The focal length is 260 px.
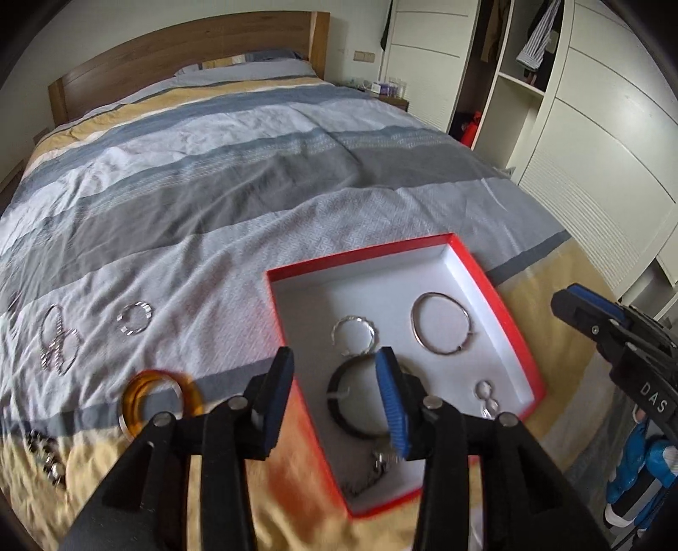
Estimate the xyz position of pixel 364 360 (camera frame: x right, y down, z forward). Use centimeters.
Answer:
(2.4, 6.3, 21.4)

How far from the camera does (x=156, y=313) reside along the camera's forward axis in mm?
215

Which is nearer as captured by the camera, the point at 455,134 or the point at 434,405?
the point at 434,405

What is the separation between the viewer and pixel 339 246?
11.22 inches

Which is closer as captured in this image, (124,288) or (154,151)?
(124,288)

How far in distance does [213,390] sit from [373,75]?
2160mm

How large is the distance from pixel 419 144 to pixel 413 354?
1.618 ft

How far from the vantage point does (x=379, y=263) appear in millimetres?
257

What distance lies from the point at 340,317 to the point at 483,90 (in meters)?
1.716

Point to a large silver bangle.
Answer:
(441, 323)

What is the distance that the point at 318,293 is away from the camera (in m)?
0.244

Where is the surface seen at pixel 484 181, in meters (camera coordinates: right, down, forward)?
(0.301, -0.210, 0.433)

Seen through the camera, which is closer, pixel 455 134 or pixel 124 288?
pixel 124 288

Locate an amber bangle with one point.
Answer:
[159, 399]

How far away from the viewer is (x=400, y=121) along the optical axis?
24.12 inches

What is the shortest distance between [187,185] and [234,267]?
0.214m

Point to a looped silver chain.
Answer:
(59, 343)

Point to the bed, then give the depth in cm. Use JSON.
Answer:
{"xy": [212, 191], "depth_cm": 33.5}

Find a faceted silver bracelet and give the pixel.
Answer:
(354, 335)

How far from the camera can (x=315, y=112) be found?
0.618 m

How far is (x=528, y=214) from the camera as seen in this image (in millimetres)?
388

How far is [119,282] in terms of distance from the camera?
0.738ft

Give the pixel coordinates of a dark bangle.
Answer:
(335, 408)
